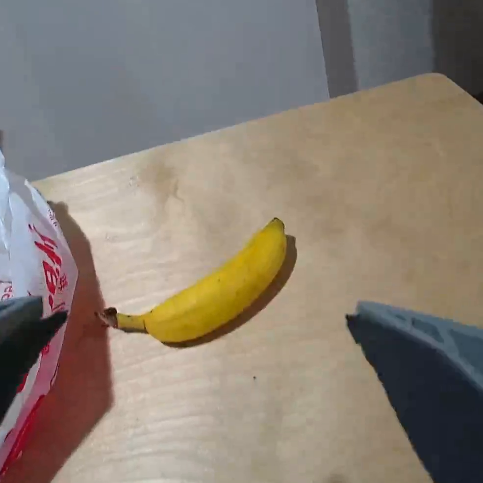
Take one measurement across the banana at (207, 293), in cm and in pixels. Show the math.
Physical span ≈ 12.1 cm
Opposite edges: (139, 331), (286, 251)
Span in the image = √((286 − 139)² + (331 − 251)²) = 167 px
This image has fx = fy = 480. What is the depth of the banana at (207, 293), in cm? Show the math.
Depth = focal length × physical span / span in the image = 480 × 12.1 / 167 = 34.8 cm
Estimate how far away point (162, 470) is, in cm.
26.7
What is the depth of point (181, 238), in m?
0.431
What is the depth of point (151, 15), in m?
1.477
